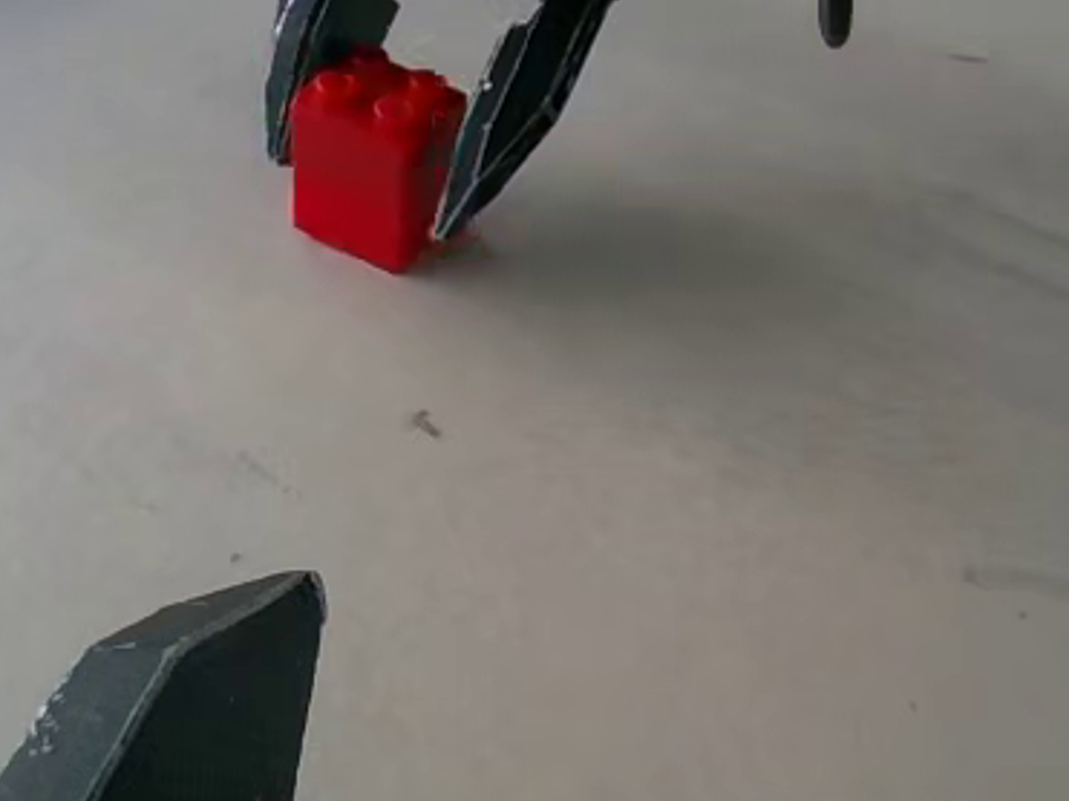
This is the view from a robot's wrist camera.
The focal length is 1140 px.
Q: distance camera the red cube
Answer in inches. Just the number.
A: 10
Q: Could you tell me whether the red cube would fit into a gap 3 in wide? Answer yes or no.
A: yes
